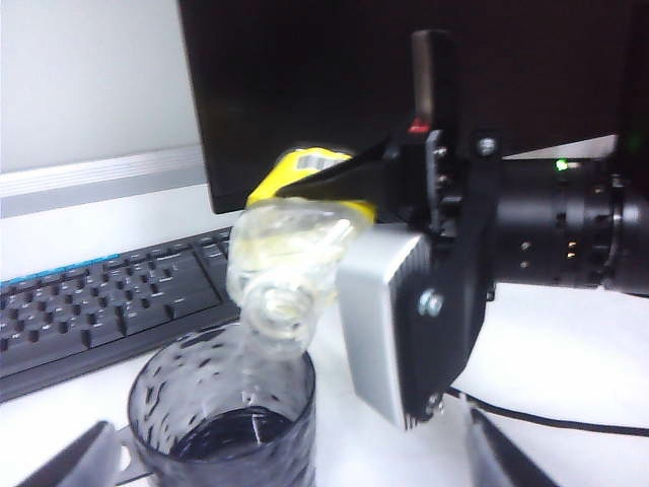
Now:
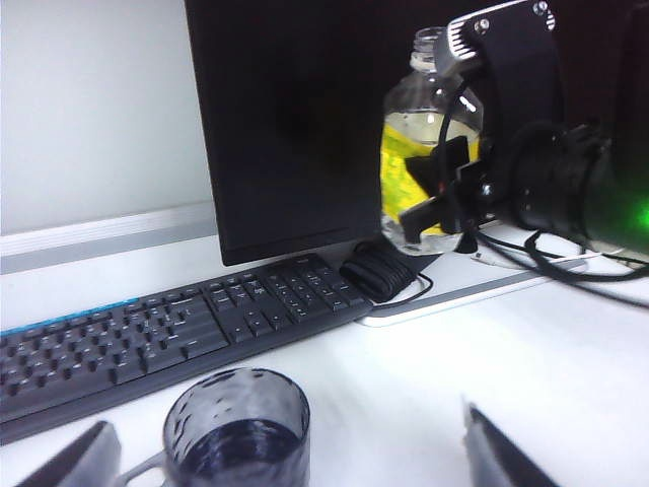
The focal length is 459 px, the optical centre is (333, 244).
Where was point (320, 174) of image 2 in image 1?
[324, 105]
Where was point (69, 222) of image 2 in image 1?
[36, 166]
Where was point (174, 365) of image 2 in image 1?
[158, 326]
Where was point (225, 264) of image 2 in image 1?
[215, 212]
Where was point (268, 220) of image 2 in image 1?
[263, 161]
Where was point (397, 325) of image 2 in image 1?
hidden
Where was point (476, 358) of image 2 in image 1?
[501, 317]
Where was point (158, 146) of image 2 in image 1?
[135, 77]
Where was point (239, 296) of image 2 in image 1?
hidden
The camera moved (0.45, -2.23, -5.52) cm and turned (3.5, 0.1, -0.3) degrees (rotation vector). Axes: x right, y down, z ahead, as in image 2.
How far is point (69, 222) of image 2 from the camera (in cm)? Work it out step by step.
Match in image 1: (36, 166)
Lens distortion: small
Without the rotation = (36, 166) rotated by (-3.5, -0.1, 0.3) degrees = (38, 193)
Disparity in x = 38 − 69 = -31 px
Pixels from centre = 38 − 333 = -295 px
Depth = (focal length × move right − pixels from centre × move ahead) ÷ disparity = (459 × 0.45 − (-295) × (-5.52)) ÷ (-31) = (206.55 − 1628.4) ÷ (-31) = -1421.85 ÷ (-31) = 45.9 cm
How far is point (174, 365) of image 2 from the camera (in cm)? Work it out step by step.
Match in image 1: (158, 326)
Lens distortion: small
Without the rotation = (158, 326) rotated by (-3.5, -0.1, 0.3) degrees = (154, 354)
Disparity in x = 154 − 174 = -20 px
Pixels from centre = 154 − 333 = -179 px
Depth = (focal length × move right − pixels from centre × move ahead) ÷ disparity = (459 × 0.45 − (-179) × (-5.52)) ÷ (-20) = (206.55 − 988.08) ÷ (-20) = -781.53 ÷ (-20) = 39.1 cm
